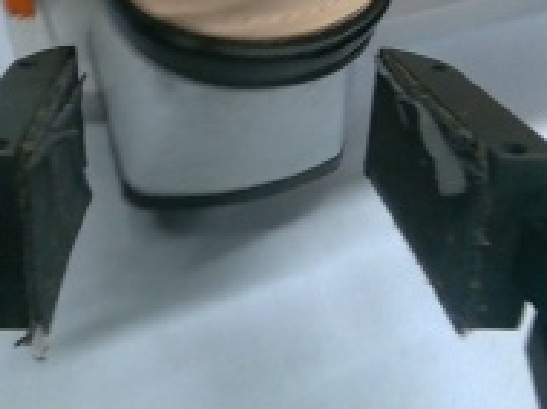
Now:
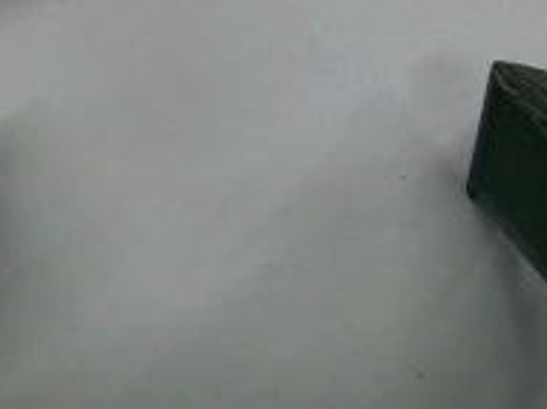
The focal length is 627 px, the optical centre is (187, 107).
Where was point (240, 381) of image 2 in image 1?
out of view
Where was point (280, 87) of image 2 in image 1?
out of view
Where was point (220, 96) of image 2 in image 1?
out of view
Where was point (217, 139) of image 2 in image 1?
out of view
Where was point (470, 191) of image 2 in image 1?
on the gripper
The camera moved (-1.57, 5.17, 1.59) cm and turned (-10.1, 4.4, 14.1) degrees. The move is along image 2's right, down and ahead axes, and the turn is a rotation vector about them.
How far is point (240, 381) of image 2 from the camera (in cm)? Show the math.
In image 1: out of view, so can't triangulate
Depth ≈ 8.9 cm
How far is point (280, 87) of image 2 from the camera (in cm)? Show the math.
In image 1: out of view, so can't triangulate
Depth ≈ 10.9 cm
